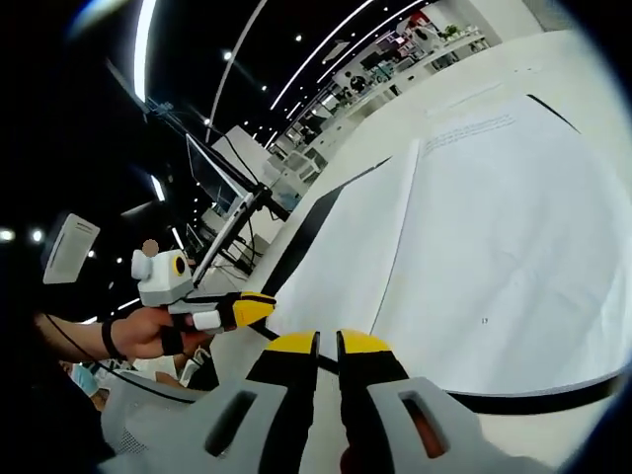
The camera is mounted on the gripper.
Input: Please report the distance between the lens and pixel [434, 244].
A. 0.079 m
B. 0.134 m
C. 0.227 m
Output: B
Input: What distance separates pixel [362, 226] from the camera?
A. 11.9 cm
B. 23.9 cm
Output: B
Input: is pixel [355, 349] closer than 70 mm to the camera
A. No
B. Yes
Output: A
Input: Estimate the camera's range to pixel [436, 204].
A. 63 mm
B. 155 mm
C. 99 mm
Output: B
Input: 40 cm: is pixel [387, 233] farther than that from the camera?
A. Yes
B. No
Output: B
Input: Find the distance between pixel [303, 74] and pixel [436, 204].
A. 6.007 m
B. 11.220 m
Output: A
